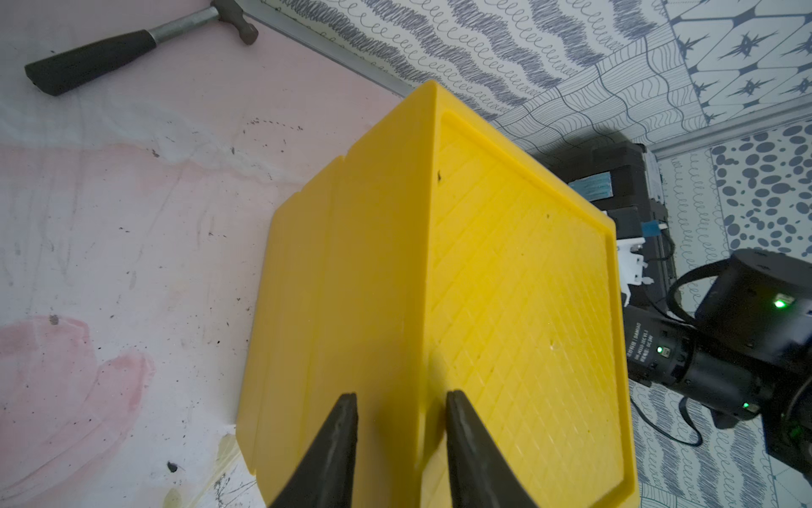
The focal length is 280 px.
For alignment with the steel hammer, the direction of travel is left.
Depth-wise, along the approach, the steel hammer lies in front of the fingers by 195 millimetres.
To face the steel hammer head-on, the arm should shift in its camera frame up.
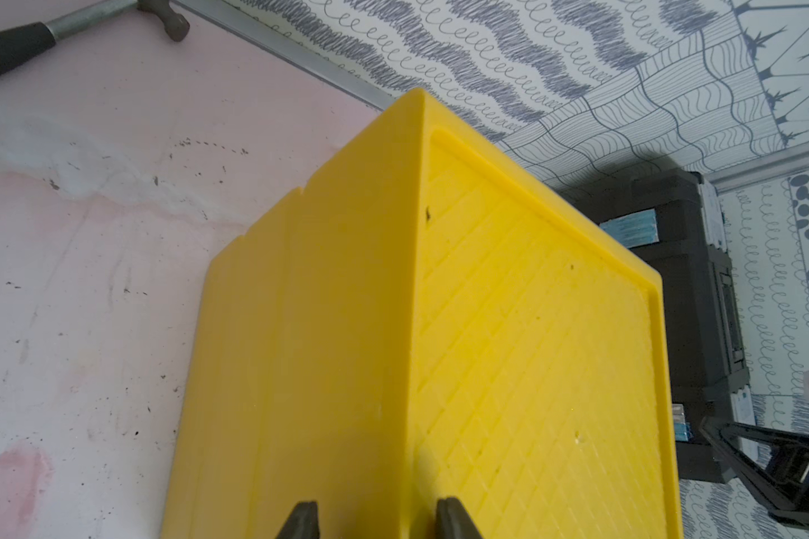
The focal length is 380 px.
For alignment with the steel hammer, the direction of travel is left.
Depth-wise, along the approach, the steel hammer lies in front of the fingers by 197 millimetres.
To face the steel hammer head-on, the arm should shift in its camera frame up.
